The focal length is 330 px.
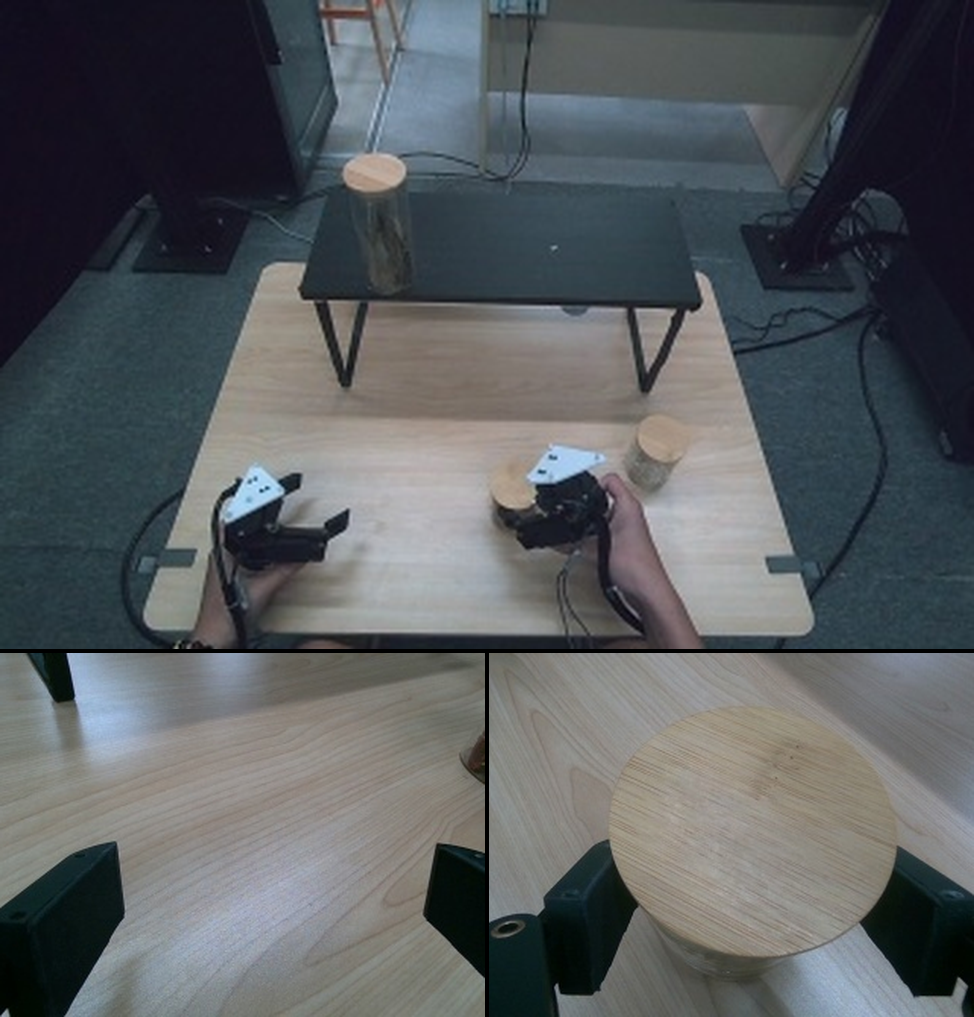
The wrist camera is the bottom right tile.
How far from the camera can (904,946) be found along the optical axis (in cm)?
8.0

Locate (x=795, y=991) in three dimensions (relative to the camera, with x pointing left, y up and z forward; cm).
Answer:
(-3.2, -7.9, 16.8)

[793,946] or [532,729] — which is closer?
[793,946]

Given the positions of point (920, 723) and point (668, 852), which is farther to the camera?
point (920, 723)

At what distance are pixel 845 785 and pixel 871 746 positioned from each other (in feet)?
0.62

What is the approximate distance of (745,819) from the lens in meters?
0.08

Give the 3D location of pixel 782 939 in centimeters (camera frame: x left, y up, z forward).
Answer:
(-1.0, -2.1, 6.7)

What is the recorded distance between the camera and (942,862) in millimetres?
206

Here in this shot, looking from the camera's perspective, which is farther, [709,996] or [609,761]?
[609,761]

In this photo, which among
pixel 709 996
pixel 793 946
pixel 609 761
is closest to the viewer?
pixel 793 946

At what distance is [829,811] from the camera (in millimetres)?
81

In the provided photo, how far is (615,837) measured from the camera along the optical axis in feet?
0.25

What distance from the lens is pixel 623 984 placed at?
165 mm

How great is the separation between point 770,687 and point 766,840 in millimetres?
238

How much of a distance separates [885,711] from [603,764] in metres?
0.22

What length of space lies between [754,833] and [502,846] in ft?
0.62

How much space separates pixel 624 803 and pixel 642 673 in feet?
0.82

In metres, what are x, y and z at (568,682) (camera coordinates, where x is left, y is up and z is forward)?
(0.141, 0.132, 0.276)

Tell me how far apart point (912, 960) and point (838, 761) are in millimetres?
51

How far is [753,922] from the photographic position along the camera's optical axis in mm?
68

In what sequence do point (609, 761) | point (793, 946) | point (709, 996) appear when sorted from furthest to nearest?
1. point (609, 761)
2. point (709, 996)
3. point (793, 946)

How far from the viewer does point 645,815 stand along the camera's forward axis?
0.255 feet

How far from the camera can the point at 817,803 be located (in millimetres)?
81
